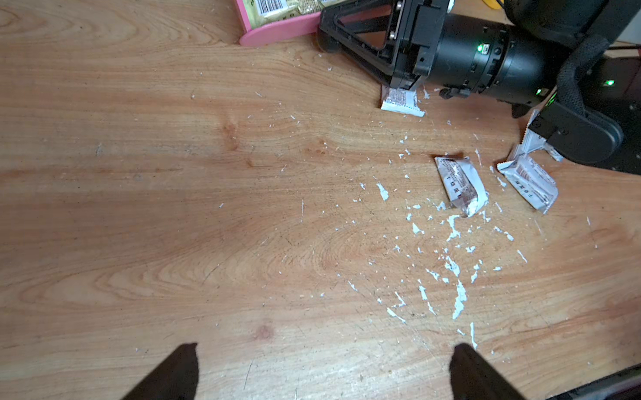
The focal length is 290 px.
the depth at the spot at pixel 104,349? 21.2 cm from the camera.
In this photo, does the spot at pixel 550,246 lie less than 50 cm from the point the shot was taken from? yes
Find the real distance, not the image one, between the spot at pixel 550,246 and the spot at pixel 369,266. About 26.4 cm.
